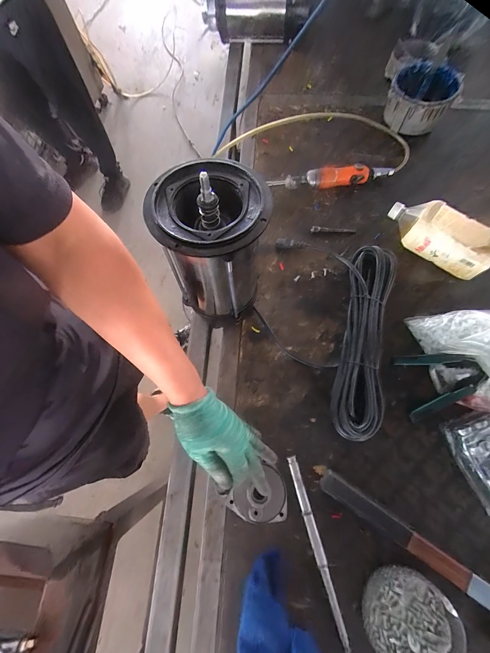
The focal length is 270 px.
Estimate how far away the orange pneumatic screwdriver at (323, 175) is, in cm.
61.5
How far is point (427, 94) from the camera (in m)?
0.59
